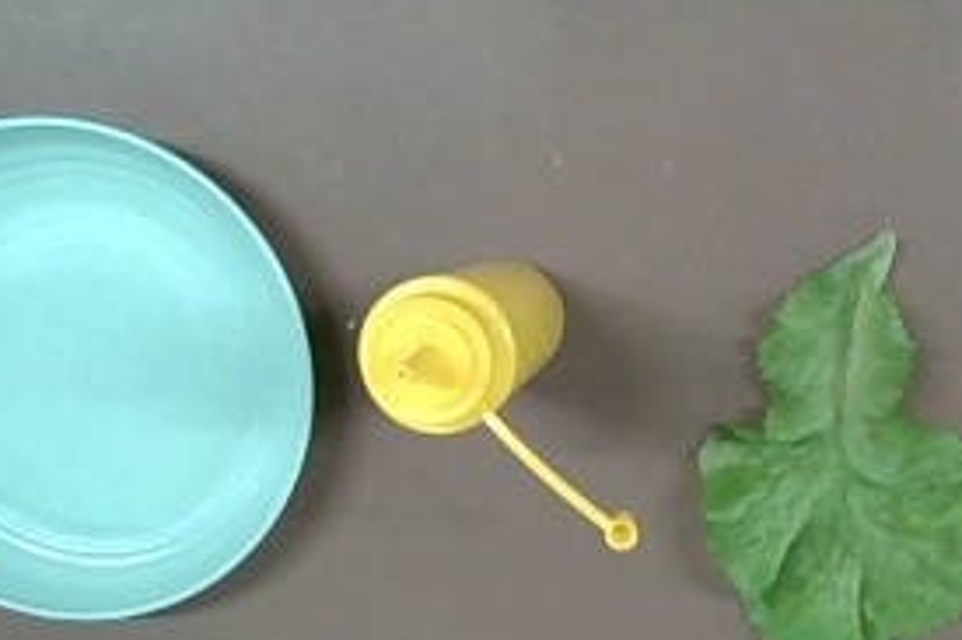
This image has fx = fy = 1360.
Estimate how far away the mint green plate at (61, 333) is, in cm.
54.2
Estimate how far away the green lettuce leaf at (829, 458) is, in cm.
56.0
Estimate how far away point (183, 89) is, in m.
0.529
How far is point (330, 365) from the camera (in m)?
0.549
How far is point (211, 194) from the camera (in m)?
0.514
